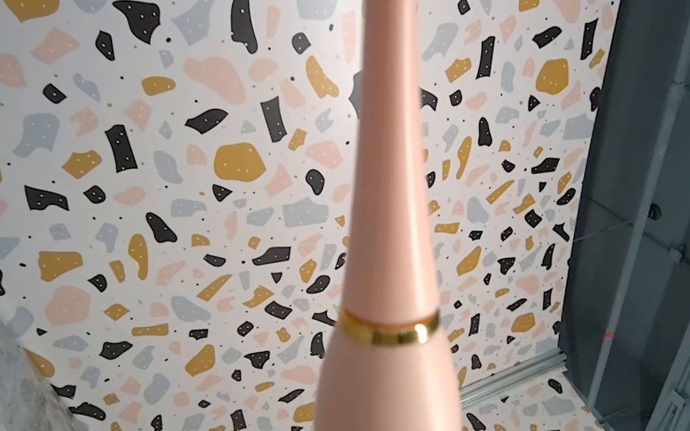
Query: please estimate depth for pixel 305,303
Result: 29.7 inches
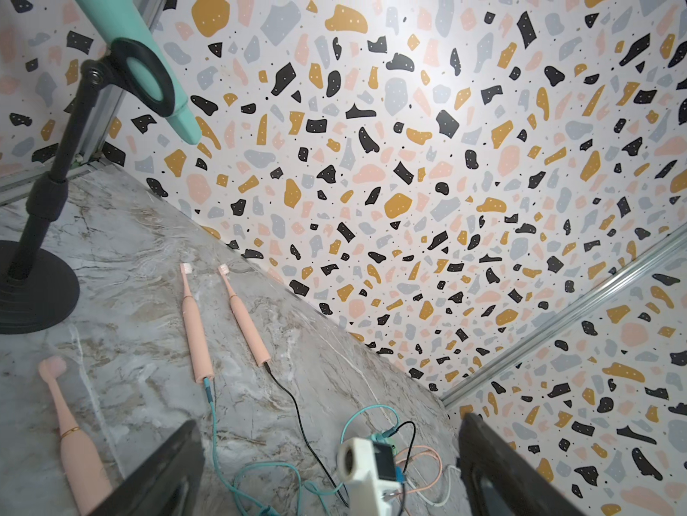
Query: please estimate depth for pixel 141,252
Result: 18.3 inches
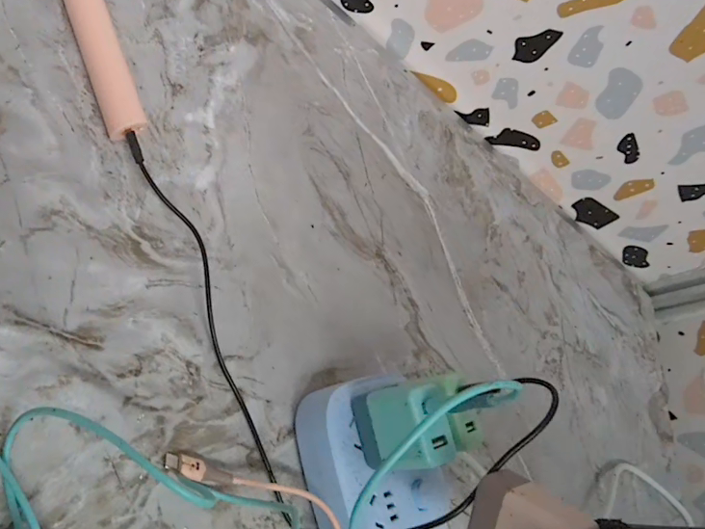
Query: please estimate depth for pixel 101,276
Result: 13.2 inches
